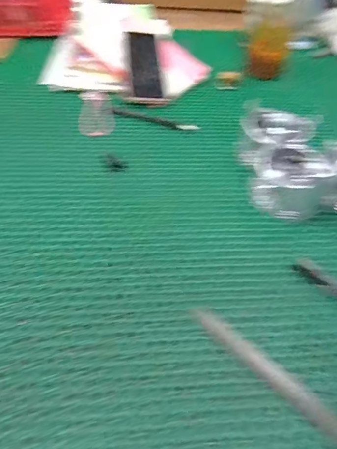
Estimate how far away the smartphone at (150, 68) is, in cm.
62.7
